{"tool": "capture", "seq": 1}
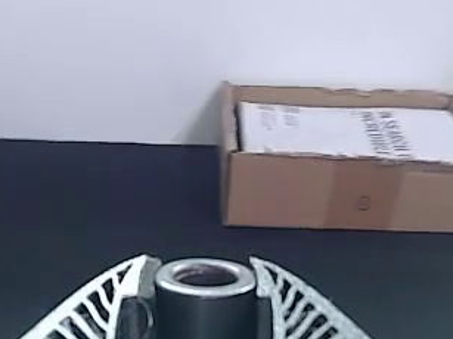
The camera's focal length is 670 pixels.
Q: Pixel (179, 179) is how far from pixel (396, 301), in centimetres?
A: around 17.9 centimetres
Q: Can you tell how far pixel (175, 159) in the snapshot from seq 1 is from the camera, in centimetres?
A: around 49.8 centimetres
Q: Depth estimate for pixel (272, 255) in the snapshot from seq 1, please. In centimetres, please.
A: around 39.5 centimetres
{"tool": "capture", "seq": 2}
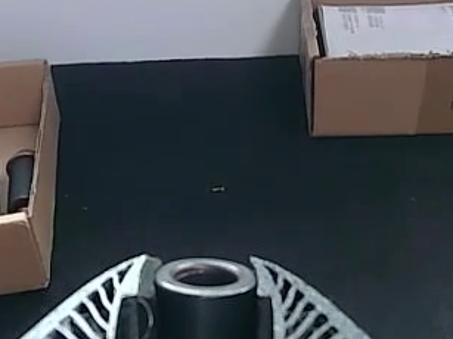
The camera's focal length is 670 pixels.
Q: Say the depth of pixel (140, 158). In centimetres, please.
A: around 40.0 centimetres
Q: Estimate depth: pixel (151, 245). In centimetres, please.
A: around 33.5 centimetres
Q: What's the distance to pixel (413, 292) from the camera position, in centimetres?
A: around 29.8 centimetres
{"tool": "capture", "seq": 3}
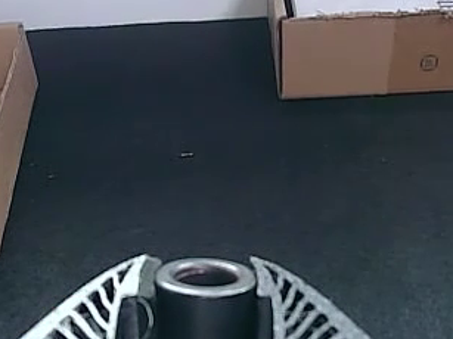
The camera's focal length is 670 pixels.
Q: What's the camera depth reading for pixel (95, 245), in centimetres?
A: around 31.4 centimetres
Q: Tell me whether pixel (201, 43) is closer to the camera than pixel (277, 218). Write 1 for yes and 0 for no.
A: 0
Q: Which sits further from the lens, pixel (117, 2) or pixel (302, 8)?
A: pixel (117, 2)
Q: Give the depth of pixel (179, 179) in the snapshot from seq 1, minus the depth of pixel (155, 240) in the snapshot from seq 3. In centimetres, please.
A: 16.0 centimetres
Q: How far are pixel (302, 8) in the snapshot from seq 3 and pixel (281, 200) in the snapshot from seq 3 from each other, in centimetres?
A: around 13.6 centimetres
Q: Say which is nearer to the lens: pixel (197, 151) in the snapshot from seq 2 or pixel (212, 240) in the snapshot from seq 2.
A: pixel (212, 240) in the snapshot from seq 2
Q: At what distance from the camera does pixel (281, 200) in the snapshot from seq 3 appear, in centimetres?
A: around 33.0 centimetres
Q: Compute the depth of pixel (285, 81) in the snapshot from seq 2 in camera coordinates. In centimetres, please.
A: around 46.7 centimetres
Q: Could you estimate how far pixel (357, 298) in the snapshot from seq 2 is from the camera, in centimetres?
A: around 29.7 centimetres
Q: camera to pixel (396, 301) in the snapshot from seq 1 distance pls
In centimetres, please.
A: around 36.3 centimetres
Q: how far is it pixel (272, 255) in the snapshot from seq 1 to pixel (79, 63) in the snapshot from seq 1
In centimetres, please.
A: around 19.8 centimetres
